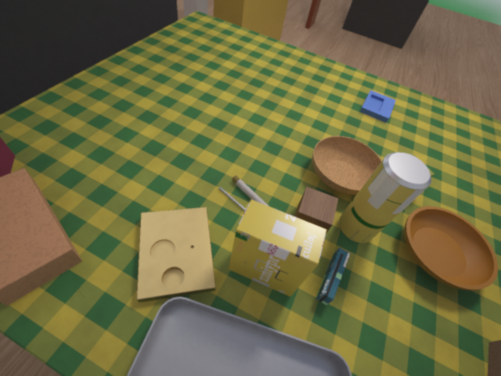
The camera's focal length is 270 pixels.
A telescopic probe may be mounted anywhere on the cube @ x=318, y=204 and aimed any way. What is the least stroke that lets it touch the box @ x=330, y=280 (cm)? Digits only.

2.4

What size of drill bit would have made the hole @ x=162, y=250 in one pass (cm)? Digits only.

2.9

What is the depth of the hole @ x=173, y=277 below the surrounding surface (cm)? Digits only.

0.8

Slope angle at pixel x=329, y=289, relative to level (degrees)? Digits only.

1

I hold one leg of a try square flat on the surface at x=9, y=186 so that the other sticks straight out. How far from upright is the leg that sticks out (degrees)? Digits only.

0

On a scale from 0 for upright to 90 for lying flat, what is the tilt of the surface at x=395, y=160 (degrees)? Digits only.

90

